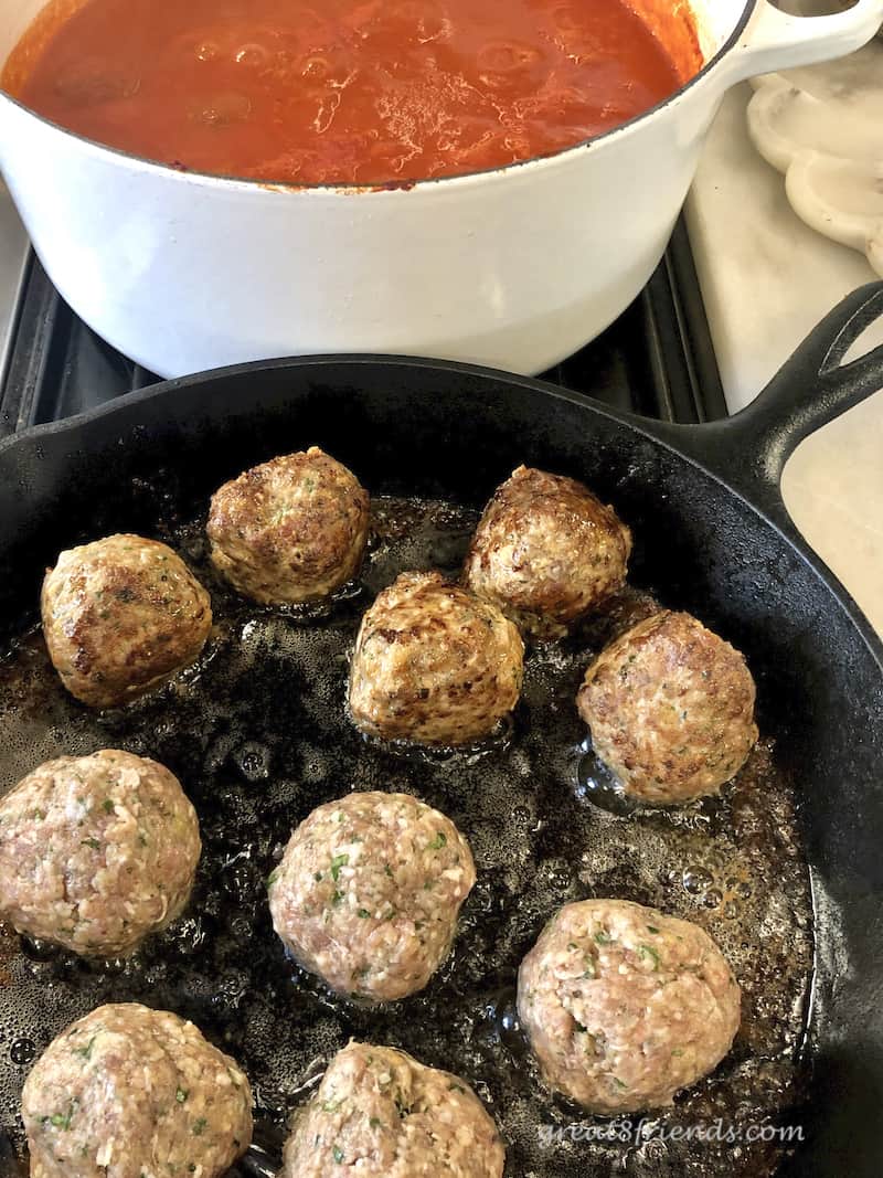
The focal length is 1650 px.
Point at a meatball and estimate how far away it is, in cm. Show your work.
Pixel: (627, 1004)
Edges: (521, 968), (730, 1043)
Size in the image = sqrt((730 - 521)^2 + (1043 - 968)^2) = 222 px
Actual size ≈ 5.0 cm
Depth = focal length * actual size / size in the image = 1650 * 5.0 / 222 = 37.2 cm
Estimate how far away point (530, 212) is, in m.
0.396
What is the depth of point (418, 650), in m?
0.406
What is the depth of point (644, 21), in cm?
46.9
